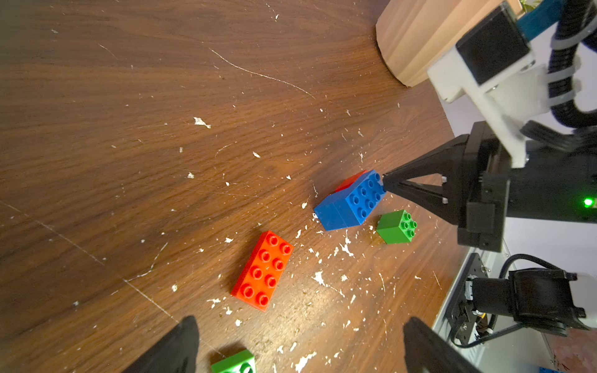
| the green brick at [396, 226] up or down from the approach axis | down |
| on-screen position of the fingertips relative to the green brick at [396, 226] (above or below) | below |
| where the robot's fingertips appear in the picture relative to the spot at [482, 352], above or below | above |
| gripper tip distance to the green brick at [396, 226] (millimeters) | 233 |
